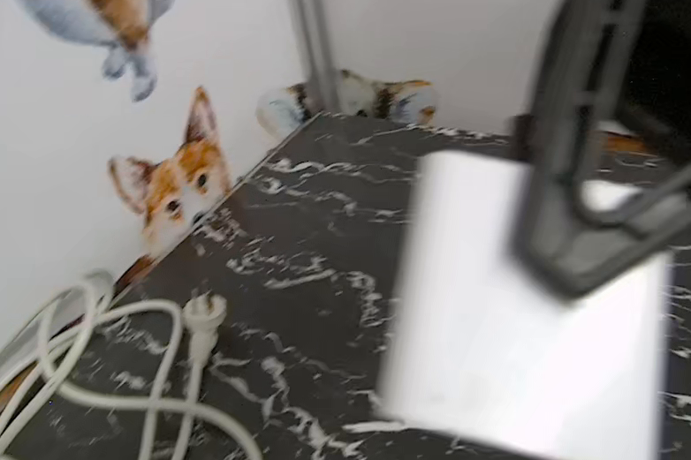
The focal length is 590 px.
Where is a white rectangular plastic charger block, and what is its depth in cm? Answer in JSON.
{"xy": [520, 370], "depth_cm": 10.2}
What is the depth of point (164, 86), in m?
0.608
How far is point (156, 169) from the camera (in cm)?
61.4
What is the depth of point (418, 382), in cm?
10.4
